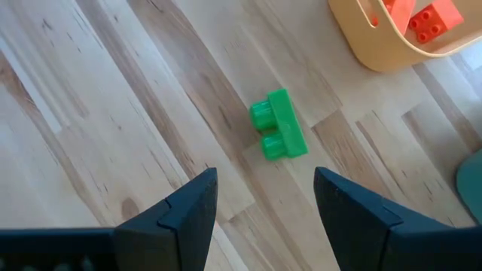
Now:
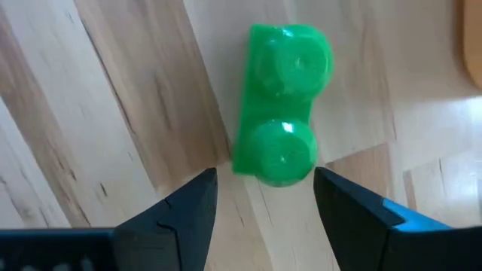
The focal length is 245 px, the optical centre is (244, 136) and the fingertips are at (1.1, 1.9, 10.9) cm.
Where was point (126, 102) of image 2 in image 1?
[208, 119]
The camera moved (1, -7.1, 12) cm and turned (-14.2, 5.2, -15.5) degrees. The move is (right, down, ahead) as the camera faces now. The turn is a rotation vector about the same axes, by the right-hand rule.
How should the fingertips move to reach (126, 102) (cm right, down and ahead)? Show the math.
Same point in image 1: (208, 119)
Lens distortion: small
Without the rotation = (208, 119) rotated by (14.2, -5.2, 15.5) degrees = (197, 42)
Disparity in x = 197 - 126 = 71 px
Pixels from centre = 197 - 244 = -47 px
Depth = (focal length * move right - pixels from centre * move ahead) / disparity = (245 * 1 - (-47) * 12) / 71 = (245 - (-564)) / 71 = 809 / 71 = 11.4 cm
Right of the camera = (x - centre x) * depth / focal length = (126 - 244) * 11.4 / 245 = -5.5 cm
Down from the camera = (y - centre y) * depth / focal length = (102 - 136) * 11.4 / 245 = -1.6 cm
Offset = (right, down, depth) - fingertips = (-5.5, -1.6, 11.4) - (1.1, 1.9, 10.9) = (-6.6, -3.5, 0.5) cm
Would the fingertips close on that exact spot? no
